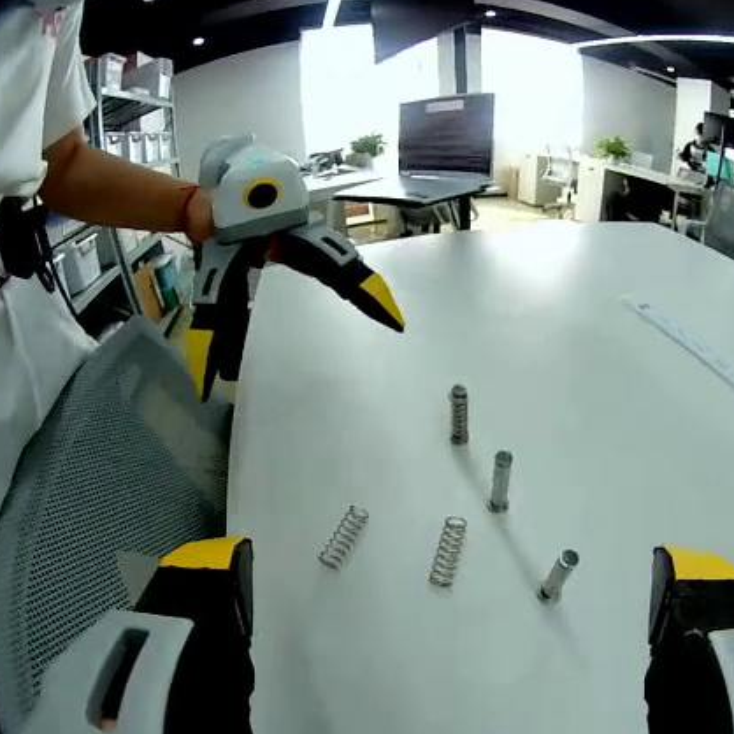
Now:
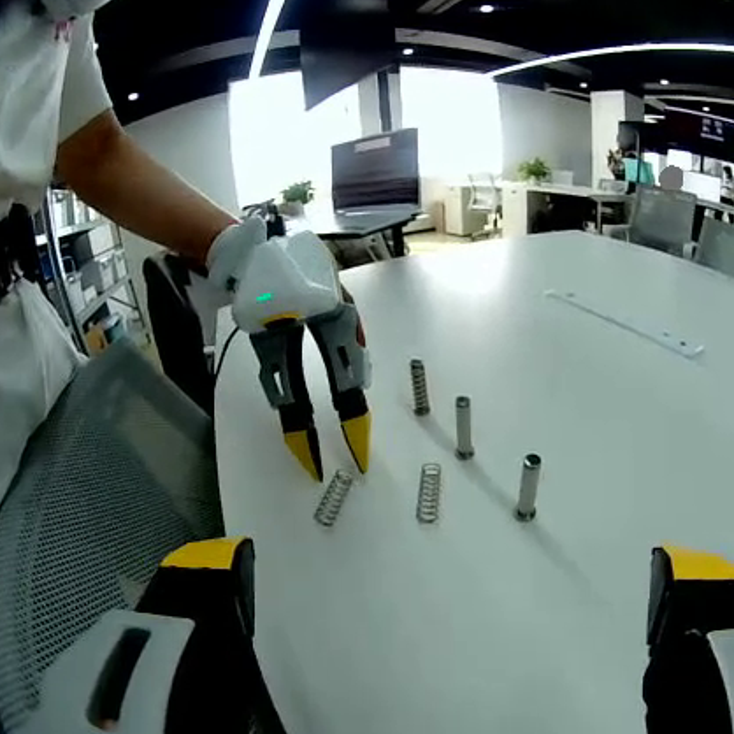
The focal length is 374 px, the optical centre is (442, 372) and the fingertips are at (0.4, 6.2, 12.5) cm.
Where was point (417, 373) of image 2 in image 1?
[458, 402]
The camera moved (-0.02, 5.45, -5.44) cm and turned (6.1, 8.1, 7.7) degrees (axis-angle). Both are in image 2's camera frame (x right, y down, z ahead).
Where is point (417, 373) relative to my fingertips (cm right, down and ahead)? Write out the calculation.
Same point in image 1: (458, 402)
Lens distortion: small
Corrected for the turn = (458, 402) rotated by (-6.1, -8.1, -7.7) degrees = (412, 444)
Disparity in y = 444 - 373 = 71 px
Pixels from centre = 444 - 372 = 72 px
Depth = (focal length · move down - pixels from centre · move ahead) / disparity = (374 · 5.45 - 72 · (-5.44)) / 71 = (2038.3 - (-391.68)) / 71 = 2429.98 / 71 = 34.2 cm
Right of the camera = (x - centre x) · depth / focal length = (417 - 442) · 34.2 / 374 = -2.3 cm
Down from the camera = (y - centre y) · depth / focal length = (373 - 372) · 34.2 / 374 = 0.1 cm
Offset = (right, down, depth) - fingertips = (-2.3, 0.1, 34.2) - (0.4, 6.2, 12.5) = (-2.7, -6.1, 21.7) cm
Would the fingertips close on that exact spot? no
